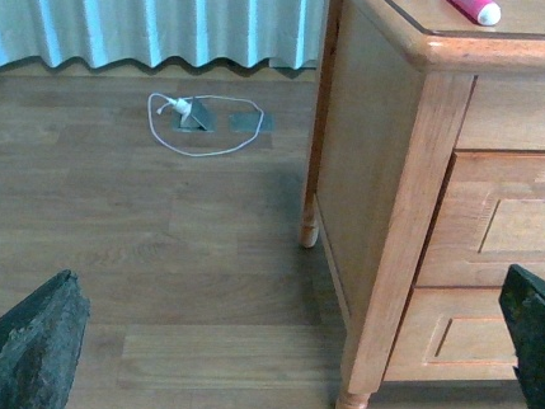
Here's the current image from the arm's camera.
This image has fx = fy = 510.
Q: From where the camera stands, is the spot at pixel (202, 84) or the spot at pixel (212, 314) closer?
A: Pretty sure it's the spot at pixel (212, 314).
Q: Tell me the distance from the viewpoint to the spot at pixel (268, 229). I need it in m.
A: Close to 0.992 meters.
Q: What distance is the spot at pixel (203, 355) from the camera at in m?
A: Its depth is about 0.740 meters.
Q: Please tell me the depth of the spot at pixel (75, 140) as seen from the camera. I need it in m.
A: 1.217 meters from the camera.
Q: Check whether the distance from the camera to the spot at pixel (295, 40) exceeds 3 meters. (yes/no)
A: no
Q: Looking at this photo, what's the depth of the spot at pixel (491, 151) in m?
A: Approximately 0.415 meters.
